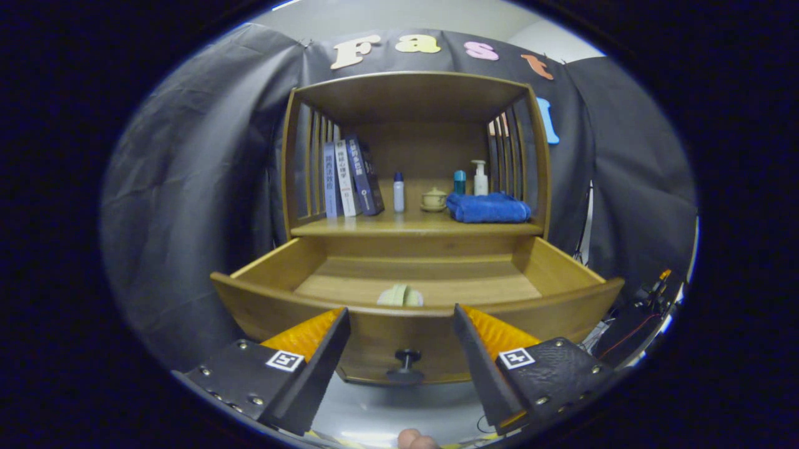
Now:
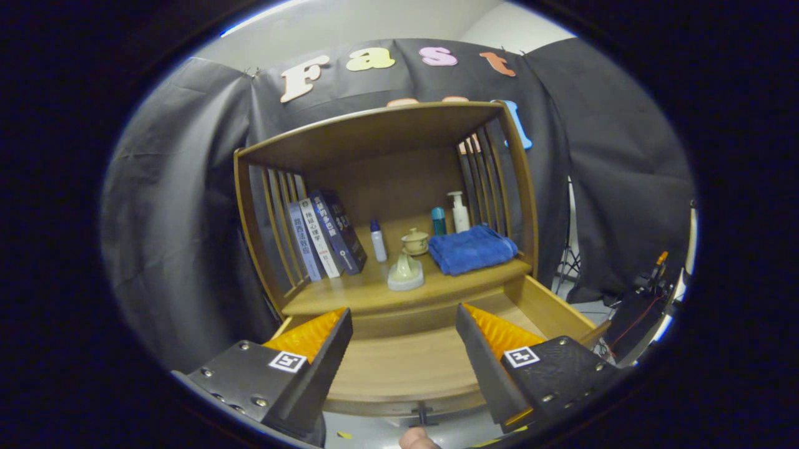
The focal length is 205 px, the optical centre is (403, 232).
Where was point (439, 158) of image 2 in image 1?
[469, 132]
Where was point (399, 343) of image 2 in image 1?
[398, 283]
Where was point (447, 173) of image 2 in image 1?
[475, 147]
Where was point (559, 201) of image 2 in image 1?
[577, 202]
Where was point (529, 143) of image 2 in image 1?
[556, 139]
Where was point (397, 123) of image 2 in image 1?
[437, 87]
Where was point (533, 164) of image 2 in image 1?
[556, 159]
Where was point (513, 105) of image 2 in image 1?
[546, 103]
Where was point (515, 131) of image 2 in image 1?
[538, 109]
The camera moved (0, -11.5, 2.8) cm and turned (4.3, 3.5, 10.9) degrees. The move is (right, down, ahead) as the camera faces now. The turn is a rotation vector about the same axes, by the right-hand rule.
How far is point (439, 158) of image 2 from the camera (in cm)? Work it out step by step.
Match in image 1: (469, 132)
Lens distortion: too large to triangulate
Estimated depth ≈ 63.6 cm
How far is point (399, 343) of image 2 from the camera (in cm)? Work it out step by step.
Match in image 1: (398, 283)
Lens distortion: too large to triangulate
Estimated depth ≈ 37.1 cm
